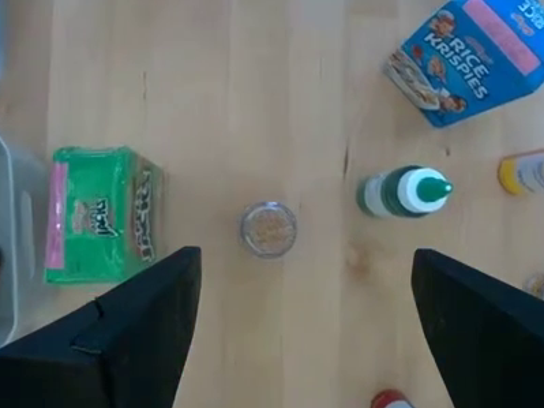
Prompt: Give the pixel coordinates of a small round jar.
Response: (267, 228)

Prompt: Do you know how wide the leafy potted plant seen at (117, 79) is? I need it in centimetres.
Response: I can't spot any leafy potted plant.

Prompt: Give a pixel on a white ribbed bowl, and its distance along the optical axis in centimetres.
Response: I don't see a white ribbed bowl.

